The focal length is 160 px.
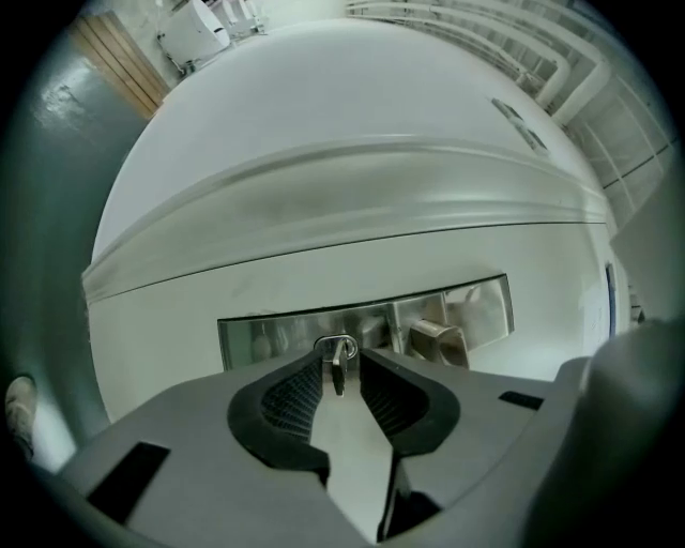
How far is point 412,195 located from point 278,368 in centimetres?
18.2

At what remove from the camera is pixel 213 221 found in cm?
15.2

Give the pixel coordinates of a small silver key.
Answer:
[338,369]

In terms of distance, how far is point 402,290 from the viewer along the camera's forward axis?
0.469 ft

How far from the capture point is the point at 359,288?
0.482 ft

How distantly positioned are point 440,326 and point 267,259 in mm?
161

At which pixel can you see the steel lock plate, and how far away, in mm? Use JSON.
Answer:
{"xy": [268, 337], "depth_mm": 141}

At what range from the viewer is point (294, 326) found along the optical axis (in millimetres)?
141

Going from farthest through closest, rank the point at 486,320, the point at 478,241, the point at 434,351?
the point at 478,241
the point at 486,320
the point at 434,351

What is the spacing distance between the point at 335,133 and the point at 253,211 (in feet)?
0.415

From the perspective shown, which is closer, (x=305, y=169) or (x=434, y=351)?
(x=434, y=351)

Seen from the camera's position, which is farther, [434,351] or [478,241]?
[478,241]

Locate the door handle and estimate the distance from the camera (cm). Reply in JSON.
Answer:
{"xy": [438, 339], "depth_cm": 8.3}

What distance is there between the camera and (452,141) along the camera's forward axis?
142mm

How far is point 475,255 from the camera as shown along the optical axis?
5.76 inches

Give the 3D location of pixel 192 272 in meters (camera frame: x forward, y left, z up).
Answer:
(0.161, 0.188, -0.001)

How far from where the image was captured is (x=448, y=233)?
15.1cm

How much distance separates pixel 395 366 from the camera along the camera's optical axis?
69mm

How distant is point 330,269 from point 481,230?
17.9cm

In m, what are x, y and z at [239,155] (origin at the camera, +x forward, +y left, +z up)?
(0.153, 0.125, 0.142)
